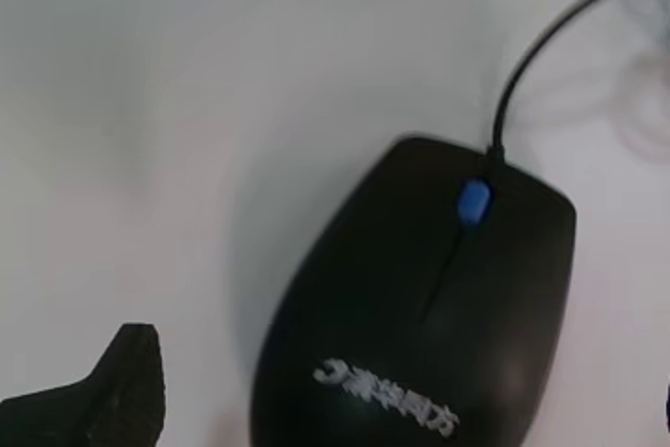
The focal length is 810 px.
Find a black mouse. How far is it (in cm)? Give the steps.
Pixel: (415, 330)
Opposite edges: (284, 300), (533, 413)
Size in the image = sqrt((533 - 284)^2 + (413 - 300)^2) = 273 px
Actual size ≈ 5.6 cm
Distance from the camera = focal length * actual size / size in the image = 810 * 5.6 / 273 = 16.6 cm
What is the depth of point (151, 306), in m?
0.20
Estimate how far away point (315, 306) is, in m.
0.17
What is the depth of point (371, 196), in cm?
18.5
